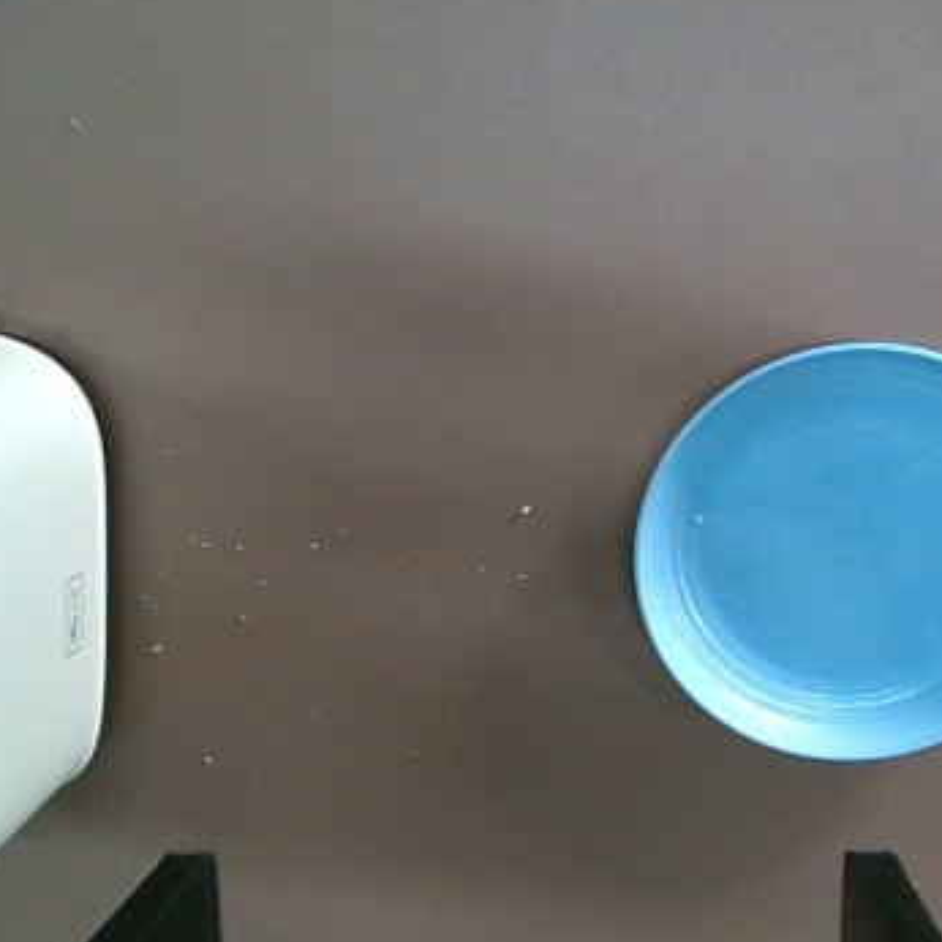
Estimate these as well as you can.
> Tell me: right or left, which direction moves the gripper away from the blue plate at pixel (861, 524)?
left
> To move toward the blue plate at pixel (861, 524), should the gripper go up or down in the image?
up
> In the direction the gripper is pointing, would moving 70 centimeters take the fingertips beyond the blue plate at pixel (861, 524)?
Yes
